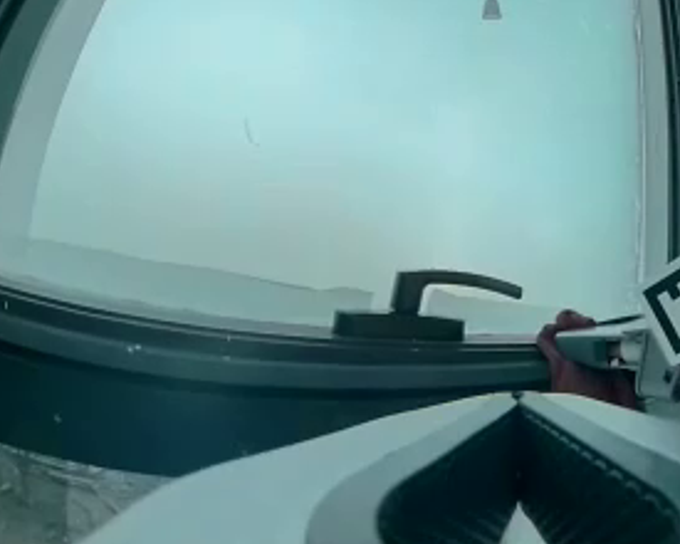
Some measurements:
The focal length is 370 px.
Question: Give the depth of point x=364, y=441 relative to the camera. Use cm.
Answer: Roughly 9.2 centimeters

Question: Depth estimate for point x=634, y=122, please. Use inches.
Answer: Roughly 16.7 inches

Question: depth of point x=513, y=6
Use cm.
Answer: Roughly 38.1 centimeters

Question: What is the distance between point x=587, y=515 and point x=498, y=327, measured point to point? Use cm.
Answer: Roughly 33.7 centimeters

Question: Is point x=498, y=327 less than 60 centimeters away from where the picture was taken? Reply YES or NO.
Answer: YES

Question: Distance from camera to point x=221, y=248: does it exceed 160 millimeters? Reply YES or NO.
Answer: YES

